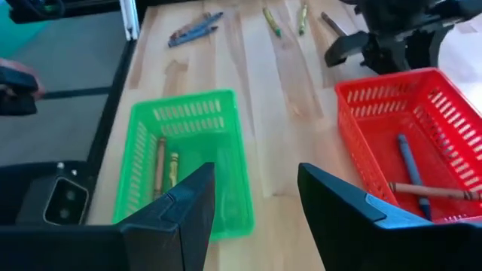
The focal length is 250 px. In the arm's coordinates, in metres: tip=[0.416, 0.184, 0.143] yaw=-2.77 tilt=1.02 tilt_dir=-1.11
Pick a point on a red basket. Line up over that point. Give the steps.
Red basket: pixel (410, 165)
Going straight down, the gripper lands at: (274, 250)
Gap right in the image ≈ 0.144 m
Gap up in the image ≈ 0.072 m
Image right, in the arm's axes = (cos(yaw), sin(yaw)) = (cos(-2.77), sin(-2.77)) = (-0.932, -0.363)
Image up, in the arm's axes = (-sin(yaw), cos(yaw)) = (0.363, -0.932)
Move = gap right · image right + gap up · image up = 0.144 · (-0.932, -0.363) + 0.072 · (0.363, -0.932) = (-0.108, -0.119) m
New position = tip + move = (0.416, 0.184) + (-0.108, -0.119) = (0.308, 0.065) m
Distance to move = √((-0.108)² + (-0.119)²) = 0.161 m
Lined up already (within 0.02 m)? 0.161 ≥ 0.02, so no
